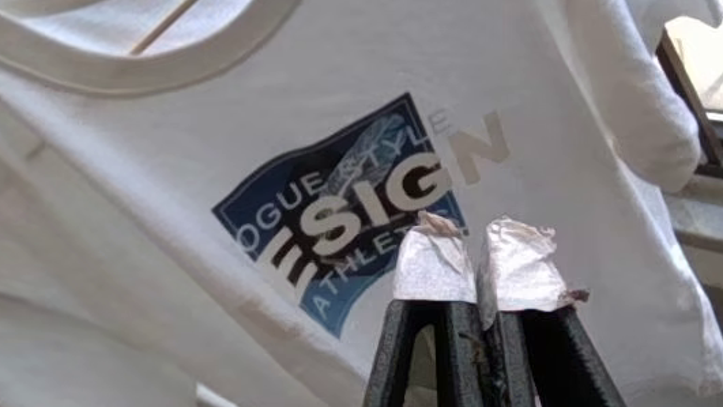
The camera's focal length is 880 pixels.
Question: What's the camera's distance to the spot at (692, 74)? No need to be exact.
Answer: Approximately 123 cm.

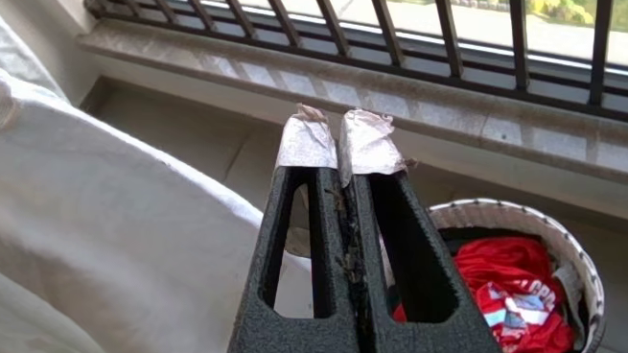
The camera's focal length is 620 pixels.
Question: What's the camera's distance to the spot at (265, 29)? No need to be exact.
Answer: Approximately 143 cm.

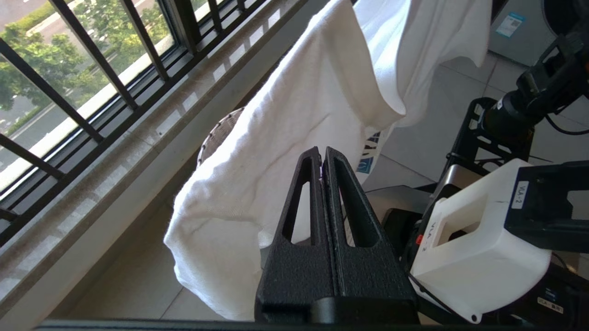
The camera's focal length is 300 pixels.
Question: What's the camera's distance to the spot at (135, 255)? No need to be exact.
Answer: Approximately 95 cm.

